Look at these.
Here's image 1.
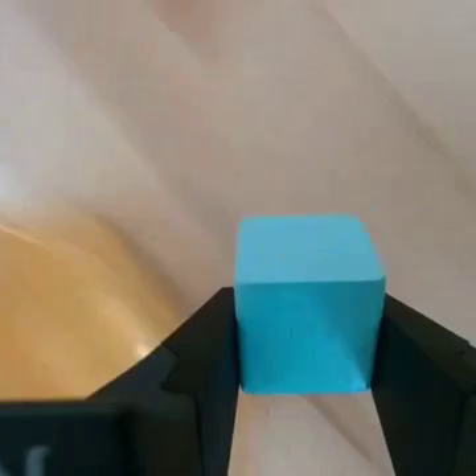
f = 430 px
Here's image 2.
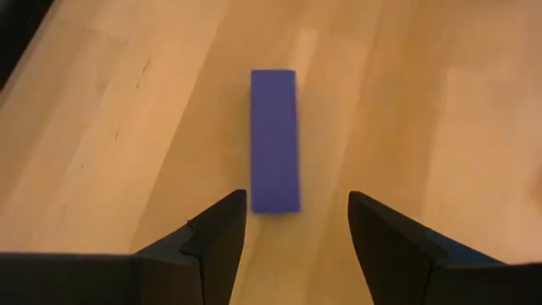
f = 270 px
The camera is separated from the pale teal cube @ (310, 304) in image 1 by 0.082 metres.
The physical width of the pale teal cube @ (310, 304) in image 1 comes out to 0.028 metres.
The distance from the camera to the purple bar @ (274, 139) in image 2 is 0.137 metres.
